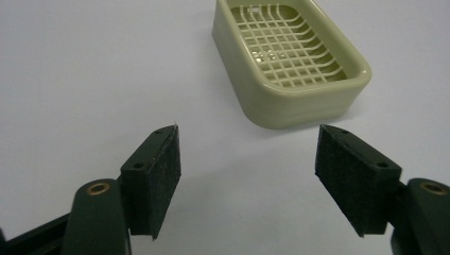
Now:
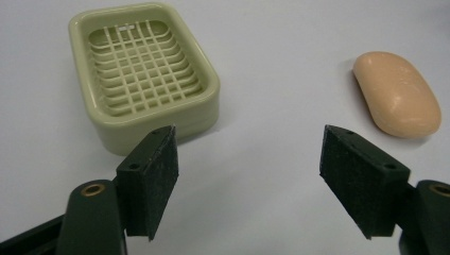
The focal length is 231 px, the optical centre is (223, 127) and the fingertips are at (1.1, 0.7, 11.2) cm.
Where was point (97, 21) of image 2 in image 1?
[235, 0]
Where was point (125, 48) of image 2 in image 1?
[260, 27]
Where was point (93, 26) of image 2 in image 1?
[233, 3]
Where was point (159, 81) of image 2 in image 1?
[298, 62]
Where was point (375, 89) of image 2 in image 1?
out of view
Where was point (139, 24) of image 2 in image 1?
[270, 7]
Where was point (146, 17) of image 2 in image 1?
[278, 1]
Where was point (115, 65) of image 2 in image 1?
[254, 41]
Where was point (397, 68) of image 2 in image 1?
out of view
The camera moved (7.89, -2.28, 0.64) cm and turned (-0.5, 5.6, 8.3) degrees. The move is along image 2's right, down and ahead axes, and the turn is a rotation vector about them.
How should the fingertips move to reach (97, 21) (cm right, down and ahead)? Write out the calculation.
Match in image 1: (235, 0)
Lens distortion: small
Without the rotation = (235, 0) rotated by (0.5, -5.6, -8.3) degrees = (194, -2)
Disparity in x = 194 - 97 = 97 px
Pixels from centre = 194 - 223 = -29 px
Depth = (focal length * move right - pixels from centre * move ahead) / disparity = (231 * 7.89 - (-29) * 0.64) / 97 = (1822.59 - (-18.56)) / 97 = 1841.15 / 97 = 19.0 cm
Right of the camera ~ -10.6 cm
Down from the camera ~ -8.8 cm
Offset = (right, down, depth) - fingertips = (-10.6, -8.8, 19.0) - (1.1, 0.7, 11.2) = (-11.7, -9.5, 7.8) cm
Between the fingers? no
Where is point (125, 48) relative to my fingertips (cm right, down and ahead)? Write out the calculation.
Match in image 1: (260, 27)
Lens distortion: small
Without the rotation = (260, 27) rotated by (0.5, -5.6, -8.3) degrees = (222, 23)
Disparity in x = 222 - 125 = 97 px
Pixels from centre = 222 - 223 = -1 px
Depth = (focal length * move right - pixels from centre * move ahead) / disparity = (231 * 7.89 - (-1) * 0.64) / 97 = (1822.59 - (-0.64)) / 97 = 1823.23 / 97 = 18.8 cm
Right of the camera = (x - centre x) * depth / focal length = (125 - 223) * 18.8 / 231 = -8.0 cm
Down from the camera = (y - centre y) * depth / focal length = (48 - 127) * 18.8 / 231 = -6.4 cm
Offset = (right, down, depth) - fingertips = (-8.0, -6.4, 18.8) - (1.1, 0.7, 11.2) = (-9.1, -7.1, 7.6) cm
Between the fingers? no
